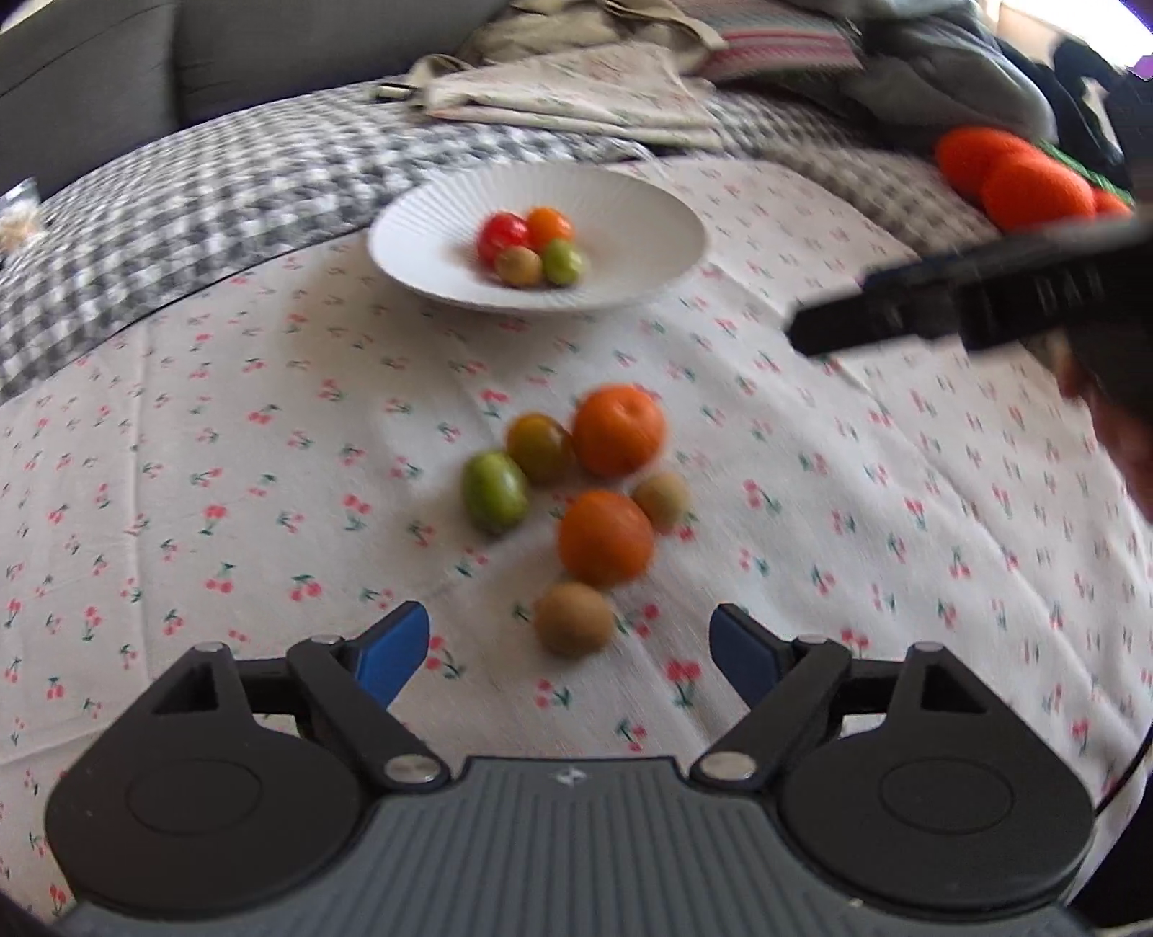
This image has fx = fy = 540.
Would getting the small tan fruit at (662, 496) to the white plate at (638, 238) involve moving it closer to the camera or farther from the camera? farther
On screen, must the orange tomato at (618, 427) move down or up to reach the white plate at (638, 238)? up
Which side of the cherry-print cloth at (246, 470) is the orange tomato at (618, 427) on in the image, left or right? right
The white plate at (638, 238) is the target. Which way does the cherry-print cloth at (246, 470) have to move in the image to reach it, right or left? right
